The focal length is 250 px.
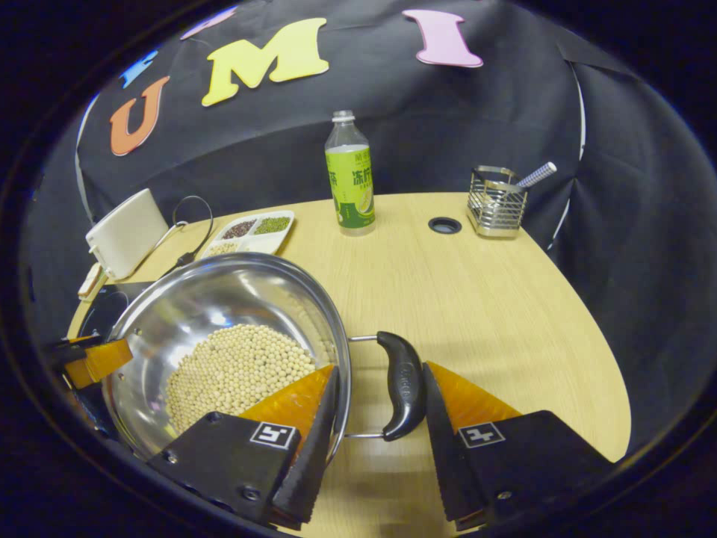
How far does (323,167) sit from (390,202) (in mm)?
239

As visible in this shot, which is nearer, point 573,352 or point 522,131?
point 573,352

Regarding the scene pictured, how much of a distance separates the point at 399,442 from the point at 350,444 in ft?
0.123

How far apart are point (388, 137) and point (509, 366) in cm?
58.7

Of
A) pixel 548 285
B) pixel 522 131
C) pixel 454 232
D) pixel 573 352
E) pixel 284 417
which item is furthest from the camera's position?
pixel 522 131

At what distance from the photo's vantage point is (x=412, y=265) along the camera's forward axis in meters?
0.302

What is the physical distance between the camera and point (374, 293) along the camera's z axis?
27.1cm

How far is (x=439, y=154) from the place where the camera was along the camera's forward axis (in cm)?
53.2

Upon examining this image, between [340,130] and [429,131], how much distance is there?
0.342 meters

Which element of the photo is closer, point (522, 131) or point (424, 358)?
point (424, 358)

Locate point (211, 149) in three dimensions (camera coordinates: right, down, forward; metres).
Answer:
(-0.423, -0.380, 0.504)

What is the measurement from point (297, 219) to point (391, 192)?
11.47 inches

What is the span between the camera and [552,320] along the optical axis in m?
0.194

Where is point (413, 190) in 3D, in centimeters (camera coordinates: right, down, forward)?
(14.5, -24.3, 60.6)

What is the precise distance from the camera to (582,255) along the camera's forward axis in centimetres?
51.9

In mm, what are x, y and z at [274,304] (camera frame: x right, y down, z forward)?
(-82, 38, 221)

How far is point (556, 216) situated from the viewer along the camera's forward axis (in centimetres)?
60.8

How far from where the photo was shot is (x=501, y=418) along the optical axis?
6.7 centimetres

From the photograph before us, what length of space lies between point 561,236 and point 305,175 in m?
0.876

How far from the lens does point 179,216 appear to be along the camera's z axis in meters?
0.618

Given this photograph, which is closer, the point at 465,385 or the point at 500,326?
the point at 465,385

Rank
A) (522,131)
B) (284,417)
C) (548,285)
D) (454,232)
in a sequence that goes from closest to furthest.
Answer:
(284,417), (548,285), (454,232), (522,131)

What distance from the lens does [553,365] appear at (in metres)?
0.154
